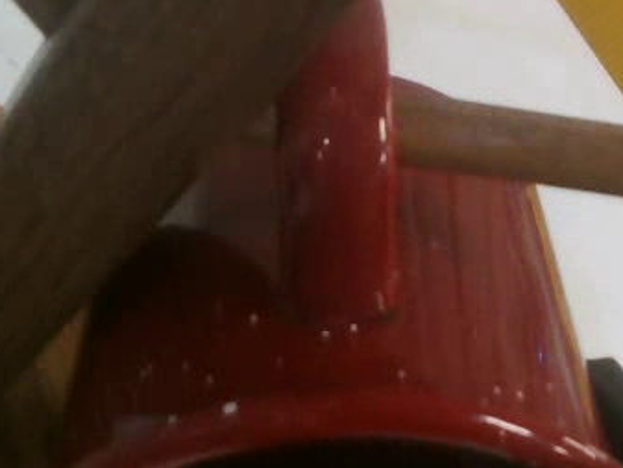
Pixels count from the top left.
**Question:** Which is closer to where the photo was taken from, the spot at (590, 322) or the spot at (61, 180)?
**Answer:** The spot at (61, 180) is in front.

**Question:** Estimate the distance from the camera to the spot at (566, 213).
**Answer:** The depth is 399 millimeters.

**Question:** For this image, determine the depth of the peg located at (572, 152).
**Answer:** That's 139 millimeters.

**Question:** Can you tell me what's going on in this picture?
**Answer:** It's a close-up of a shiny red mug with a wooden rod behind its handle and a darker piece of wood crossing the left side.

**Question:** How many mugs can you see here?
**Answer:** There is one mug.

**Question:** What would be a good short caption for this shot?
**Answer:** A glossy red mug up close among wooden bars.

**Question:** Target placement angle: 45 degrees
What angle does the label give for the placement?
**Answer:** The label gives 45 degrees.

